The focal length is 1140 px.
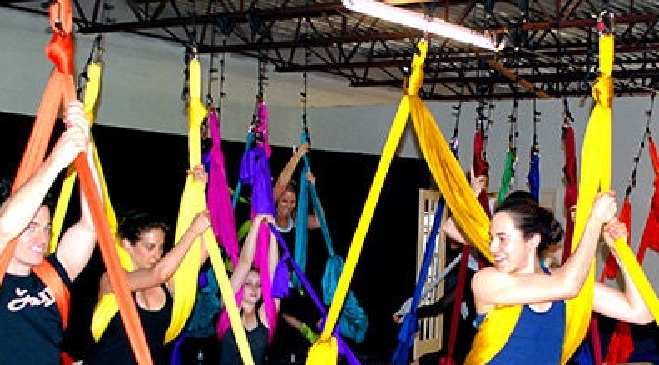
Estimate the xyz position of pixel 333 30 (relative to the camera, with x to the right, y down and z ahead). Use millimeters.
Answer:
(58, -1976, 14926)

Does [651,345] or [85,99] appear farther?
[651,345]

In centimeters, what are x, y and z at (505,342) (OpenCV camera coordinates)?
(60, 54, 384)

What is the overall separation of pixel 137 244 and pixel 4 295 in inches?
40.6

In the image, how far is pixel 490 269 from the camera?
3825mm

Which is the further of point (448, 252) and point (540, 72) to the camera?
point (540, 72)

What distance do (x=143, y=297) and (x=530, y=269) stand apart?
5.68 feet

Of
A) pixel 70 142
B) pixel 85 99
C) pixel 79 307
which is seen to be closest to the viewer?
pixel 70 142

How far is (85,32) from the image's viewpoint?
512 inches

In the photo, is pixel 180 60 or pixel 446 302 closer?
pixel 446 302

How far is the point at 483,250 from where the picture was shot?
4.61 metres

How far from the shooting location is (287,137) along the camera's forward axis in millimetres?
15426

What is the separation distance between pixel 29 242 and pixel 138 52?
10612mm

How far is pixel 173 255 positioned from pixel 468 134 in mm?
9610

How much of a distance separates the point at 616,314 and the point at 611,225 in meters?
0.42

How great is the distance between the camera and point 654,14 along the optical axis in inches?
446

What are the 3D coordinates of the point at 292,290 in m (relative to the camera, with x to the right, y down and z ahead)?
(-0.31, 0.90, 9.51)

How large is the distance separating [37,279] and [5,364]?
0.29 metres

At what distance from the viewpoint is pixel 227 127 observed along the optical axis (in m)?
14.6

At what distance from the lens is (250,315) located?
697 cm

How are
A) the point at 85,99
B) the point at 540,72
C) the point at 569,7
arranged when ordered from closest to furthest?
the point at 85,99
the point at 569,7
the point at 540,72

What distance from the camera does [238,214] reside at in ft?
36.0

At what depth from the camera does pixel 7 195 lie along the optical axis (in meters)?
3.70
